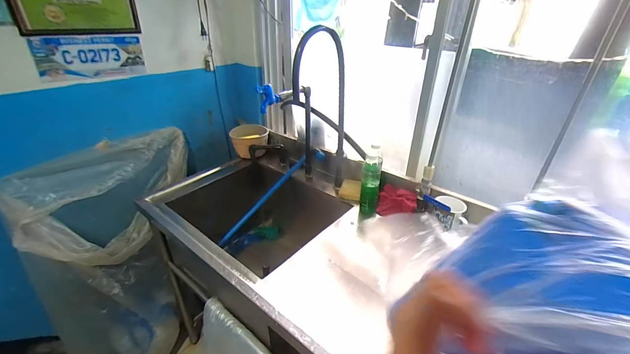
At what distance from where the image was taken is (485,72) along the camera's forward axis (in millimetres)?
822

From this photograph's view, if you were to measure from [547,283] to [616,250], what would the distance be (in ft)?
0.210

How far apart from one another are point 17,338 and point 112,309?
33.6 cm

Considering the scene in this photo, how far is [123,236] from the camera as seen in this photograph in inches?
46.64

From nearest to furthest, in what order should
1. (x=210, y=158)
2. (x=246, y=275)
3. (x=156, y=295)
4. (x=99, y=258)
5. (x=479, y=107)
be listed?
1. (x=246, y=275)
2. (x=479, y=107)
3. (x=99, y=258)
4. (x=156, y=295)
5. (x=210, y=158)

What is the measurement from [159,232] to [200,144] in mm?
456

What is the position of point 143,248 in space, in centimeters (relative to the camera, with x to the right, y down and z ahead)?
(-67.8, 28.1, 118.0)

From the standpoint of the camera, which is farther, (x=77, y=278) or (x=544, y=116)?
(x=77, y=278)

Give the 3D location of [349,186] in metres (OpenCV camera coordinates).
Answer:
(0.128, 0.034, 1.091)

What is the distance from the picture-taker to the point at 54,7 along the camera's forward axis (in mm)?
902

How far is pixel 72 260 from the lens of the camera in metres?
1.001

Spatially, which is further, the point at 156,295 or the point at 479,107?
the point at 156,295

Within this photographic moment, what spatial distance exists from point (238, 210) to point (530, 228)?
3.690 feet

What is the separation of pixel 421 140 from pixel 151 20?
3.473ft

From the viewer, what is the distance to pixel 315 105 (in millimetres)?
1373

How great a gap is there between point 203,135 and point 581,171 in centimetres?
139.1

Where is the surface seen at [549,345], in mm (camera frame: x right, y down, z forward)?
(208, 149, 266)

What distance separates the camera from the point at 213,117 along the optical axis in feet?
4.723

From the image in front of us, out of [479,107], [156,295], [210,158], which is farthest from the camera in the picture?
[210,158]

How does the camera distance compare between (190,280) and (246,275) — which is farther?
(190,280)

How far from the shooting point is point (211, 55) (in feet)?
3.957

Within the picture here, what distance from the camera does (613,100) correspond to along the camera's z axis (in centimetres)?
184.4

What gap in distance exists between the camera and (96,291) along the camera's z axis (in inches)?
43.72
